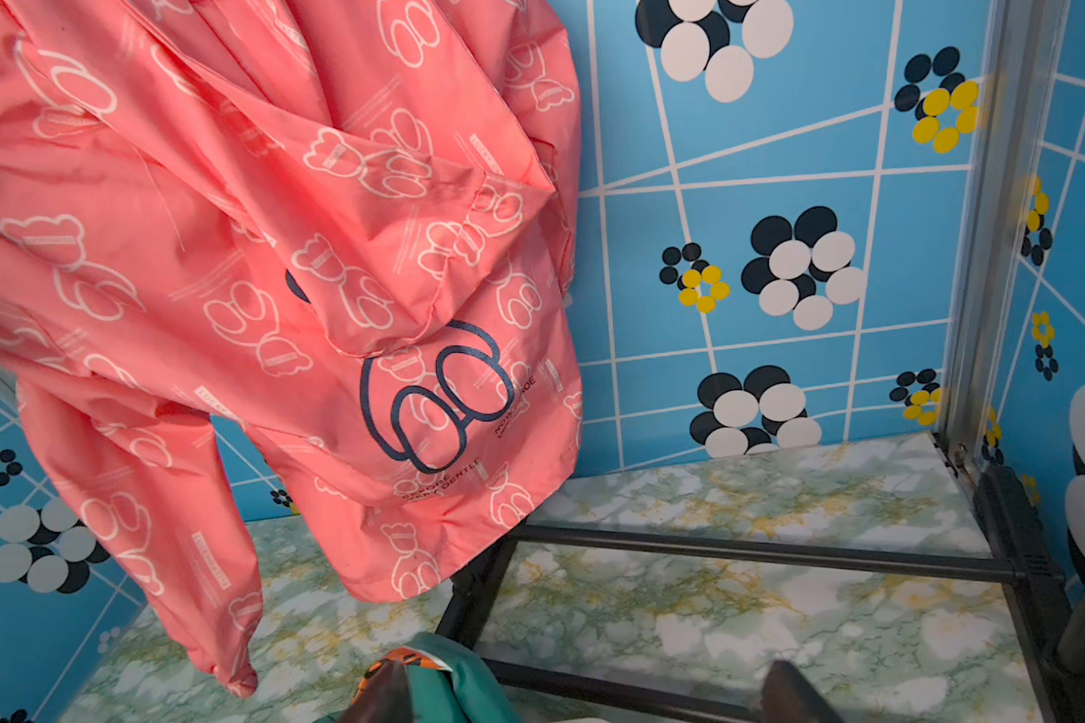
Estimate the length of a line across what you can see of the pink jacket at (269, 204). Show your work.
Actual size: about 41.3 cm
Edges: (19, 385), (547, 6)
Size in the image = sqrt((547 - 19)^2 + (385 - 6)^2) = 650 px
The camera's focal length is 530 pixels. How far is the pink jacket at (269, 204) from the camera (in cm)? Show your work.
Distance from the camera = focal length * actual size / size in the image = 530 * 41.3 / 650 = 33.7 cm
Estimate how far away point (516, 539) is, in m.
0.678
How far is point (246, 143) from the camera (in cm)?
30.7
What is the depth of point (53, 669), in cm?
74.1
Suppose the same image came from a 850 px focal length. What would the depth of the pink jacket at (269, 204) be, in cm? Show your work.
Distance from the camera = focal length * actual size / size in the image = 850 * 41.3 / 650 = 54.0 cm
